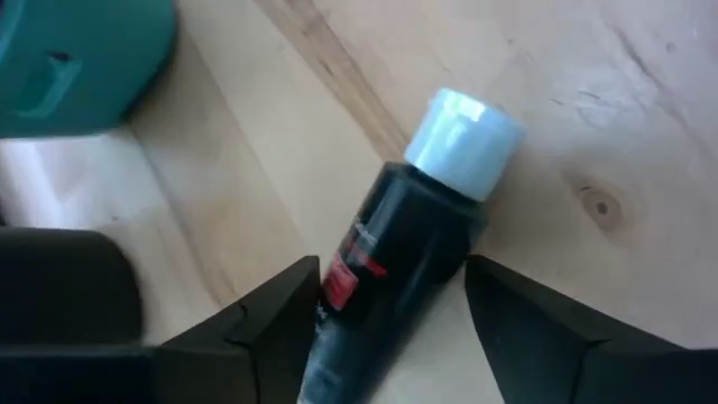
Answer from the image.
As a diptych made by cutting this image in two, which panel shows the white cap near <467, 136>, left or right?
right
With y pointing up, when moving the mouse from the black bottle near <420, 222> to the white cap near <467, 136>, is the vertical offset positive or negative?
positive
